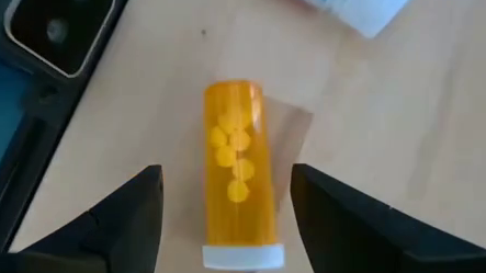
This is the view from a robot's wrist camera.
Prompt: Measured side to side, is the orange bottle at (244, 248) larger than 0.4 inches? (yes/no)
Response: Yes.

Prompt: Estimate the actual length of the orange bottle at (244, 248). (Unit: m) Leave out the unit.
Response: 0.063

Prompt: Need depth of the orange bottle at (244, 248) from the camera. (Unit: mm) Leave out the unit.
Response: 113

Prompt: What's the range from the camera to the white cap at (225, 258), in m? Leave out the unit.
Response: 0.112

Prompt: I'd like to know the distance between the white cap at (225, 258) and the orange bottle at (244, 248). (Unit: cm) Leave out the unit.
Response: 0.7

